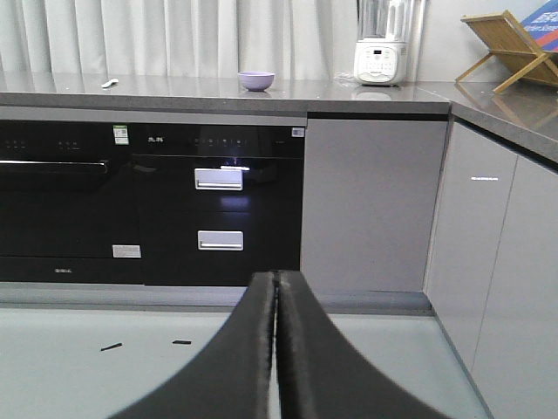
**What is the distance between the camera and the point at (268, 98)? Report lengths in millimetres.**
1394 mm

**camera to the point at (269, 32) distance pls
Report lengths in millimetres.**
1884 mm

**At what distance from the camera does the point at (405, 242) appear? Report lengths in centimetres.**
156.5 cm

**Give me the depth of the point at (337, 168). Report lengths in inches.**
57.7 in

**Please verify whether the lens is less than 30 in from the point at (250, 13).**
No

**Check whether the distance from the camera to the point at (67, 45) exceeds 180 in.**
No

